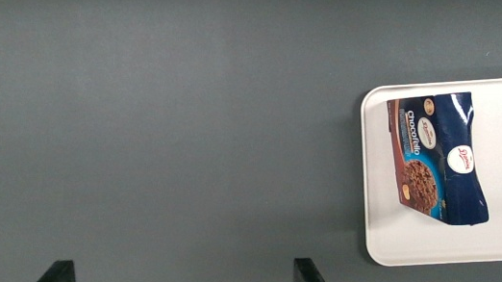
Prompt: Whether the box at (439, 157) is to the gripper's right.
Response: yes

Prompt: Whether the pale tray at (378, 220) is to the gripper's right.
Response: yes

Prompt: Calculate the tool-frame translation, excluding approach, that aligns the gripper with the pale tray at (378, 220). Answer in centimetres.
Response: 23.9 cm right / 10.9 cm down.

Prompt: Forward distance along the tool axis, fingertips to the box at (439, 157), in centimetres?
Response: 18.4 cm forward.

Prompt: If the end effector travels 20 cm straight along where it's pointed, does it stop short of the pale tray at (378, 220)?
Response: yes

